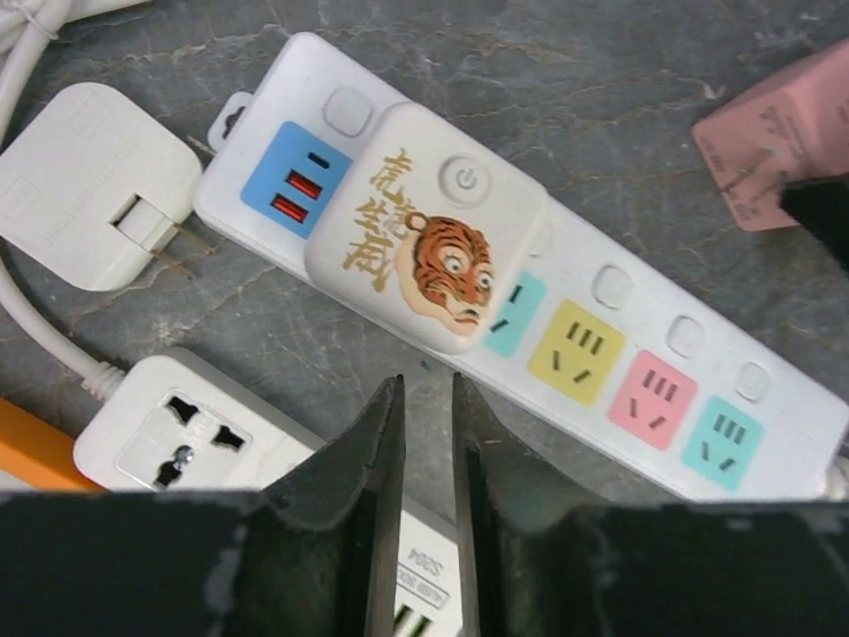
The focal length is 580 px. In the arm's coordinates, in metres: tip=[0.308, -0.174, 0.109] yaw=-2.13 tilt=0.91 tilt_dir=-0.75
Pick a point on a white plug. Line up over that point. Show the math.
White plug: at (85, 189)
Spot straight below the gripper: (376, 366)
Offset right in the picture: about -0.106 m
Offset up in the picture: about 0.066 m
Picture right, in the arm's axes = (cos(yaw), sin(yaw)) = (cos(-2.13), sin(-2.13)) = (-0.531, -0.848)
Picture up, in the arm's axes = (-sin(yaw), cos(yaw)) = (0.848, -0.531)
Move = offset right * picture right + offset up * picture up = -0.106 * (-0.531, -0.848) + 0.066 * (0.848, -0.531) = (0.112, 0.055) m
New position = tip + move = (0.308, -0.174) + (0.112, 0.055) = (0.420, -0.119) m
Length of the move = sqrt(0.112^2 + 0.055^2) = 0.125 m
Lined up already (within 0.02 m)? 0.125 >= 0.02, so no
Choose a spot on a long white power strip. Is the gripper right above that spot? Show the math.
Long white power strip: at (350, 186)
Spot straight below the gripper: (376, 366)
Offset right in the picture: about -0.020 m
Offset up in the picture: about 0.054 m
Picture right, in the arm's axes = (cos(yaw), sin(yaw)) = (cos(-2.13), sin(-2.13)) = (-0.531, -0.848)
Picture up, in the arm's axes = (-sin(yaw), cos(yaw)) = (0.848, -0.531)
Move = offset right * picture right + offset up * picture up = -0.020 * (-0.531, -0.848) + 0.054 * (0.848, -0.531) = (0.056, -0.012) m
New position = tip + move = (0.308, -0.174) + (0.056, -0.012) = (0.364, -0.186) m
Length of the move = sqrt(0.056^2 + (-0.012)^2) = 0.057 m
Lined up (within 0.02 m)? 0.057 >= 0.02, so no
